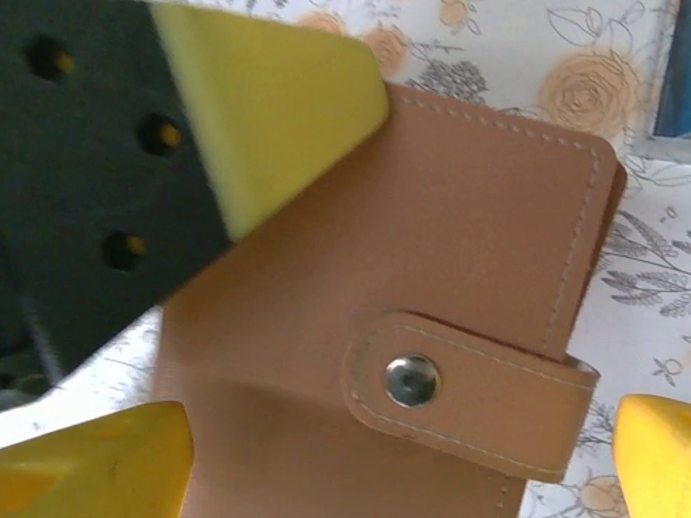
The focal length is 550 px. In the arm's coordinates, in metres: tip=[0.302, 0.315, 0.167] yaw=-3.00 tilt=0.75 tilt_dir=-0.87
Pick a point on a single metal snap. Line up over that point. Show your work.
Single metal snap: pixel (411, 380)
Going straight down, the gripper lands at: (424, 418)
Offset right in the picture: about -0.002 m
Offset up in the picture: about 0.007 m
Picture right, in the arm's axes = (cos(yaw), sin(yaw)) = (cos(-3.00), sin(-3.00)) = (-0.990, -0.141)
Picture up, in the arm's axes = (-sin(yaw), cos(yaw)) = (0.141, -0.990)
Move = offset right * picture right + offset up * picture up = -0.002 * (-0.990, -0.141) + 0.007 * (0.141, -0.990) = (0.003, -0.007) m
Goal = tip + move = (0.302, 0.315) + (0.003, -0.007) = (0.305, 0.308) m
Distance to move = sqrt(0.003^2 + (-0.007)^2) = 0.008 m
Lined up to begin with (within 0.02 m)? 0.008 < 0.02, so yes
